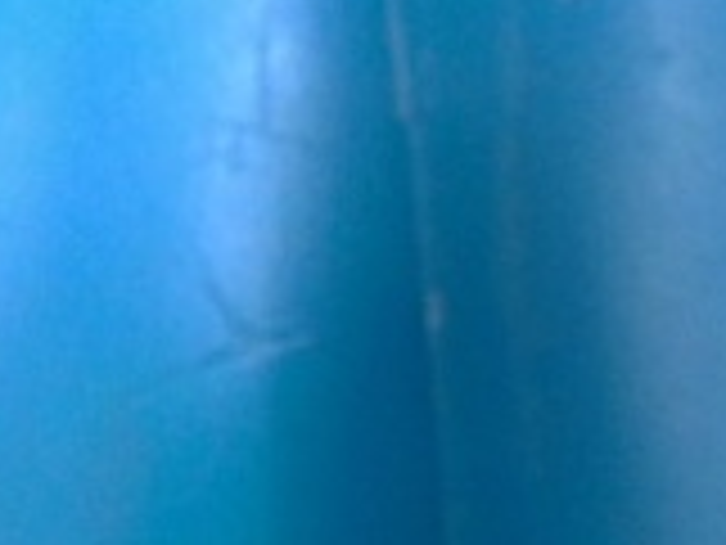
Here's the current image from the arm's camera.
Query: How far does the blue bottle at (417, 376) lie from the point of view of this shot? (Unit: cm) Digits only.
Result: 4.7
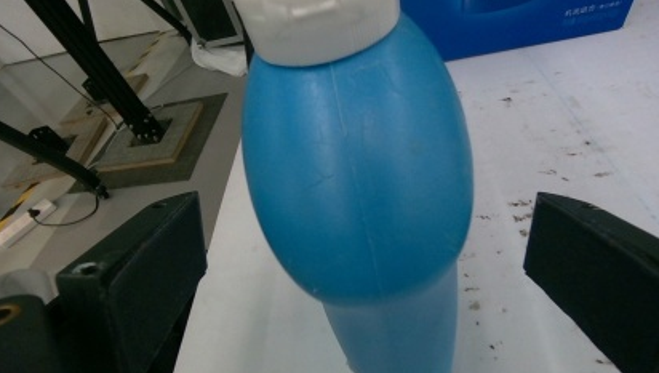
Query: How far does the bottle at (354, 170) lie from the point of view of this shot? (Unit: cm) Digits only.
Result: 6.5
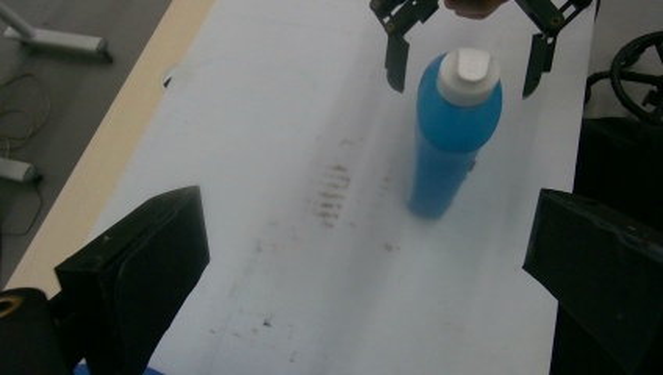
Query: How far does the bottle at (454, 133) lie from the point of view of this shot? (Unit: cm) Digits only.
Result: 20.8
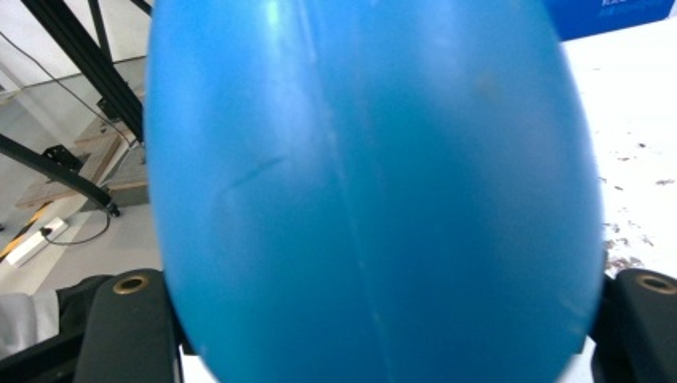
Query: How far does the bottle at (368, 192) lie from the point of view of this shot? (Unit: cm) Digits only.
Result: 4.9
